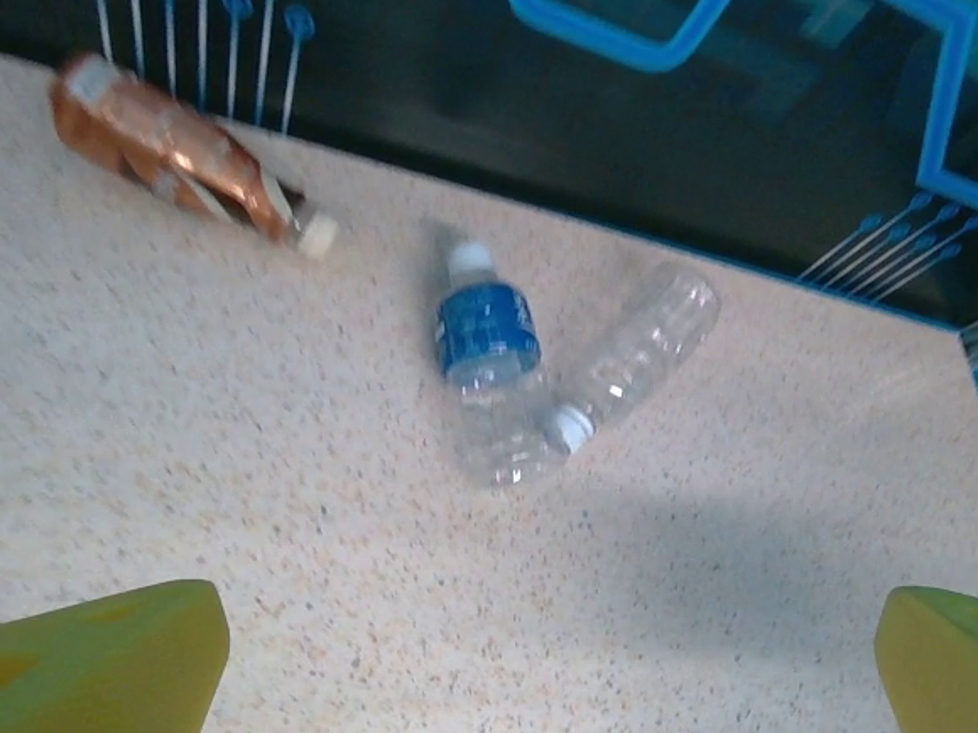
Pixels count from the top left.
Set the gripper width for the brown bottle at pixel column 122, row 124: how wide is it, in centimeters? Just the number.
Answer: 5.2
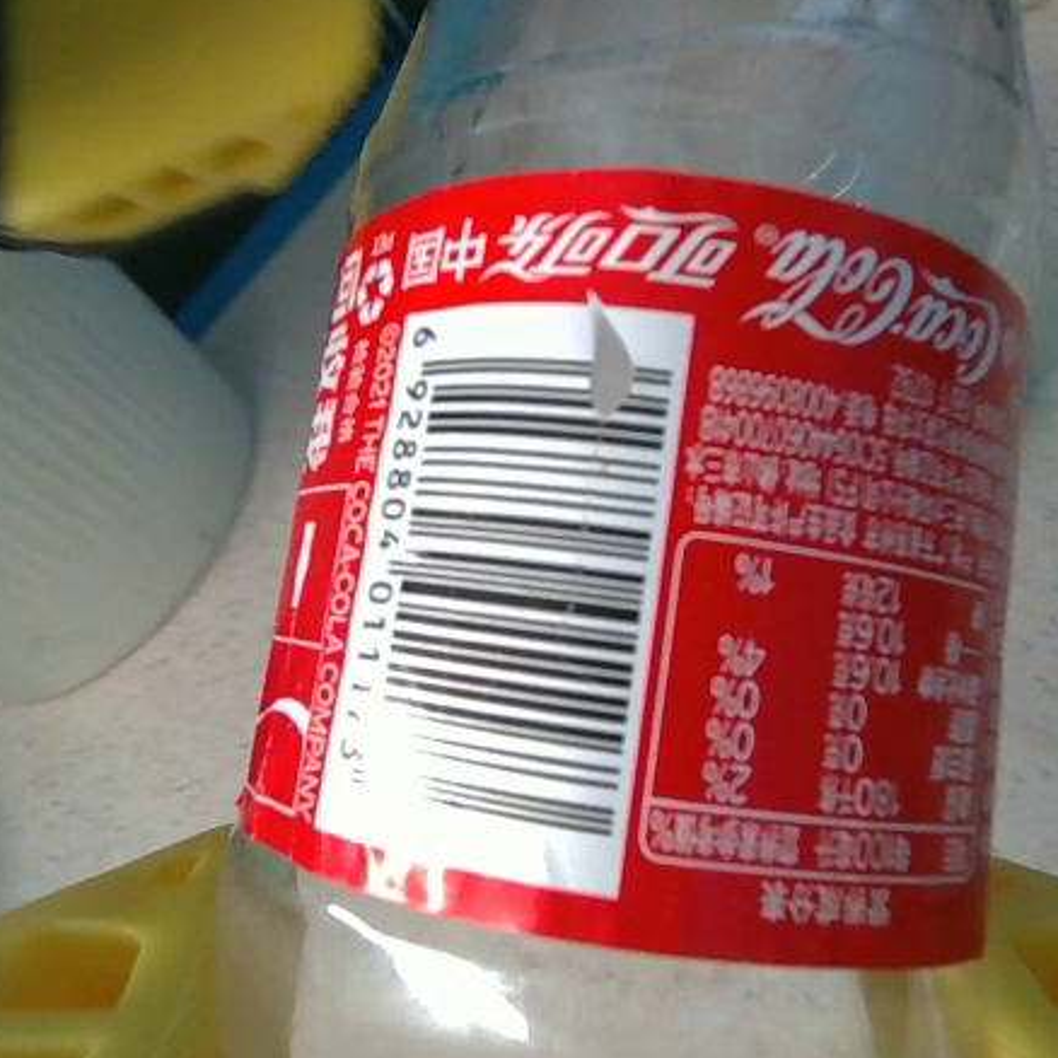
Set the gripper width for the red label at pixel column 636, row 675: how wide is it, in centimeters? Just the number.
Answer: 5.0
